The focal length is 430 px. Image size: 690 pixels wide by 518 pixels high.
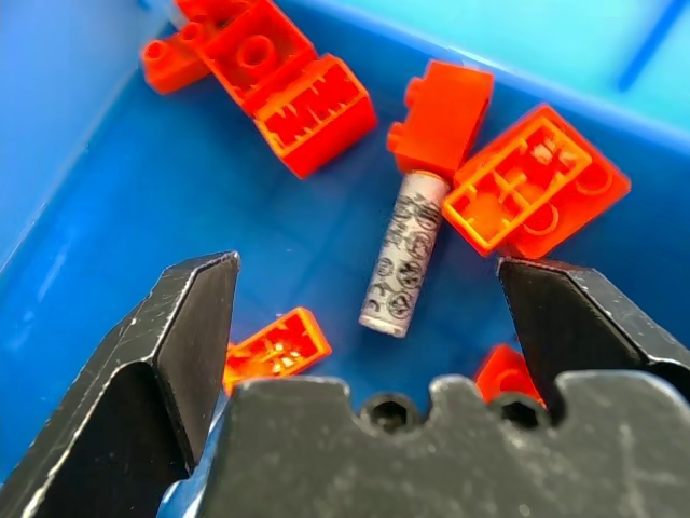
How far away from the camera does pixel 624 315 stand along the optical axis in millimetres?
66

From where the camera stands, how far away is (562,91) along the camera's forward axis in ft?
0.405

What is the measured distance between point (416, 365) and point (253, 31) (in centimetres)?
12.5

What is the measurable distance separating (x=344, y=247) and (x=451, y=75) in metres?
0.061

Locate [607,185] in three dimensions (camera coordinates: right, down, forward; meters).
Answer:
(0.068, -0.018, 0.106)

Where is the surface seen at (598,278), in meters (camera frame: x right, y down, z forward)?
(0.046, 0.004, 0.075)

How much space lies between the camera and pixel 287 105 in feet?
0.438

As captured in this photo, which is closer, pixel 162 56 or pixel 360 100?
pixel 360 100

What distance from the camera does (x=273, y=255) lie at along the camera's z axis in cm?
14.4

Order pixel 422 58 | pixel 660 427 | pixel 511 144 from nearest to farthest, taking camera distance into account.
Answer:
pixel 660 427 < pixel 511 144 < pixel 422 58

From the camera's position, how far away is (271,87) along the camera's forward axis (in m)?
0.140

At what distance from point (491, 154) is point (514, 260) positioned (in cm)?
3.0

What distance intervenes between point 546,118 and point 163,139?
13.4cm

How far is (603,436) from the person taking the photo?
48 millimetres

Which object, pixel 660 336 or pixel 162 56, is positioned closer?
pixel 660 336

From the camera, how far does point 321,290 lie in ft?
0.451

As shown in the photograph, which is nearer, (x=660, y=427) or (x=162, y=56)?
(x=660, y=427)

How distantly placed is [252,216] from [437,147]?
0.067 metres

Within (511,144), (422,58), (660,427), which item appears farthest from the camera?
(422,58)

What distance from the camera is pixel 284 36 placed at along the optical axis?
14.2 cm

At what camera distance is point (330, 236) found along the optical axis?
0.141m

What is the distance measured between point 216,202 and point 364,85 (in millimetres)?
66

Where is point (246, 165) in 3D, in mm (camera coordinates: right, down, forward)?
(-34, -33, 153)
